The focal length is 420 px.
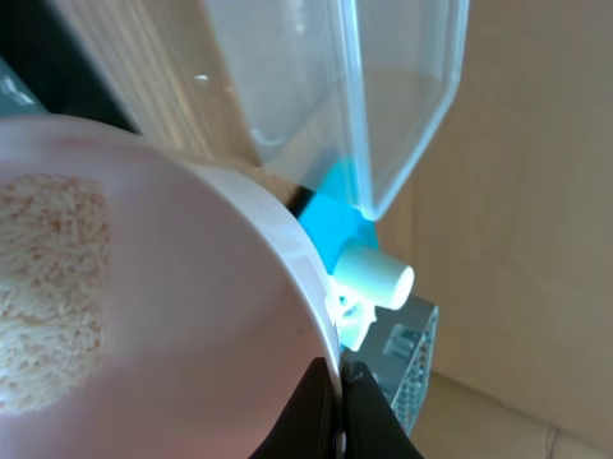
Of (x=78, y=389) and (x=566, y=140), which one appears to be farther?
(x=566, y=140)

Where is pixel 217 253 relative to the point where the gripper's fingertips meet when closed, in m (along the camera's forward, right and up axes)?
(0.017, -0.030, 0.028)

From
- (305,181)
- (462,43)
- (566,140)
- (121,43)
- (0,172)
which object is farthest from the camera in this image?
(566,140)

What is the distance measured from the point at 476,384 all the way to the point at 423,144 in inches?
43.16

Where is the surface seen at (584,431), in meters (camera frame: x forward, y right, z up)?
(1.060, 0.754, -0.551)

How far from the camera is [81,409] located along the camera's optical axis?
122 millimetres

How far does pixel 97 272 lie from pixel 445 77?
0.328 metres

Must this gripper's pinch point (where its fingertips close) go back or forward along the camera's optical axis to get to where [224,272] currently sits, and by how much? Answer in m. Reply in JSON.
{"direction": "forward", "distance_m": 0.019}

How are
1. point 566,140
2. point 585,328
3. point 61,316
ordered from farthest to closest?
1. point 585,328
2. point 566,140
3. point 61,316

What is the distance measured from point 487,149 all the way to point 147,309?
58.7 centimetres

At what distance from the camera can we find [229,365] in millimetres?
123

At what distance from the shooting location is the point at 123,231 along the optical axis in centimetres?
11.5

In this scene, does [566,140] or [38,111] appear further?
[566,140]

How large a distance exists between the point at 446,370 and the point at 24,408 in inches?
50.55

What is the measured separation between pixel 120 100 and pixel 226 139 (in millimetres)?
82

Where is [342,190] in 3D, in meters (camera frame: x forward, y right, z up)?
(0.274, 0.024, 0.026)

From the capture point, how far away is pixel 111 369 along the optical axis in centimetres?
12.6

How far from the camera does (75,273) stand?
11.7cm

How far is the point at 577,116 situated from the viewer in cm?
49.0

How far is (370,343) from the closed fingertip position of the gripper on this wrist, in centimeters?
61.6

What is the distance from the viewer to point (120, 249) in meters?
0.117

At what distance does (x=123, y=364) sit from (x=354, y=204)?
7.06 inches

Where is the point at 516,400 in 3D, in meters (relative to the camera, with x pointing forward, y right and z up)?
(1.128, 0.597, -0.489)

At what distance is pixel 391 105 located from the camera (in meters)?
0.361

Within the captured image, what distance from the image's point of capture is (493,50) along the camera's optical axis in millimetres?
491

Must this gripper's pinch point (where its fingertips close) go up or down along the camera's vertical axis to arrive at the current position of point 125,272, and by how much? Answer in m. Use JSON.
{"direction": "up", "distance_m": 0.022}

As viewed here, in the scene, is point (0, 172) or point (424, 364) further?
point (424, 364)
